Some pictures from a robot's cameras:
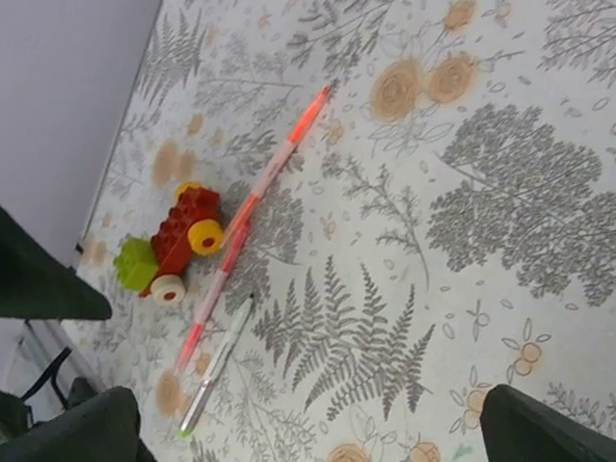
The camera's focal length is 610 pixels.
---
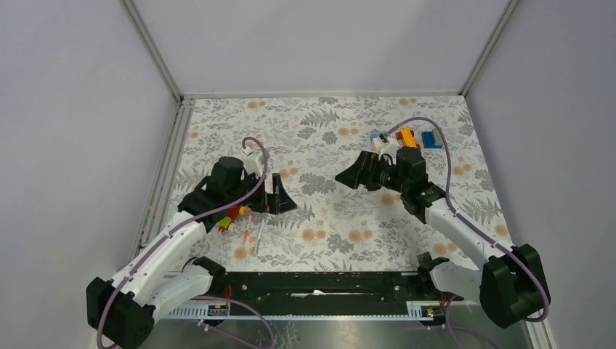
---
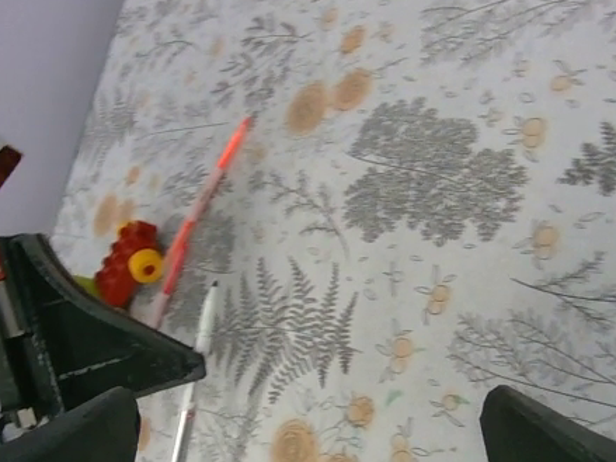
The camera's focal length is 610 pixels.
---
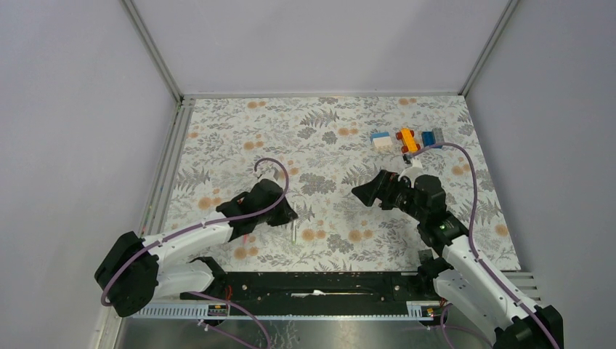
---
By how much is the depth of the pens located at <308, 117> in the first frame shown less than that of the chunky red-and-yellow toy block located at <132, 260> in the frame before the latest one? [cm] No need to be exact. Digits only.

8

